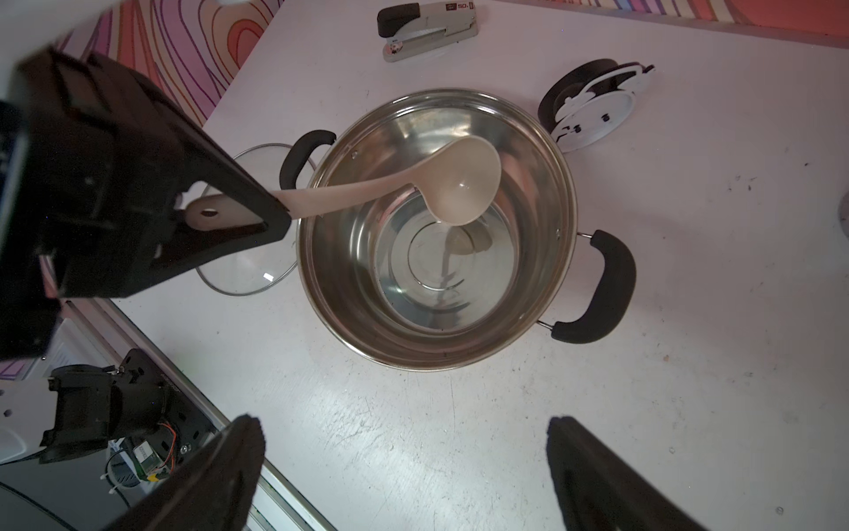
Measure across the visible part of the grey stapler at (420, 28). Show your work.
Actual size ~ 14.5 cm
Edges: (381, 36), (475, 17)
Size in the image = sqrt((475 - 381)**2 + (36 - 17)**2) = 96 px
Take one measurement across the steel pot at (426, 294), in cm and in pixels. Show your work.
Actual size ~ 25.9 cm
Edges: (302, 281), (571, 178)
Size in the image = sqrt((571 - 302)**2 + (281 - 178)**2) = 288 px
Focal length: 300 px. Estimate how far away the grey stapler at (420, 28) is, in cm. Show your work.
Distance from the camera = focal length * actual size / size in the image = 300 * 14.5 / 96 = 45.3 cm
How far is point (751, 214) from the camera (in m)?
0.310
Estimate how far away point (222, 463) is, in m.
0.076
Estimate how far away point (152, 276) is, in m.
0.116
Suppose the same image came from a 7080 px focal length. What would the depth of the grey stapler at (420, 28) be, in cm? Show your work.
Distance from the camera = focal length * actual size / size in the image = 7080 * 14.5 / 96 = 1069.4 cm
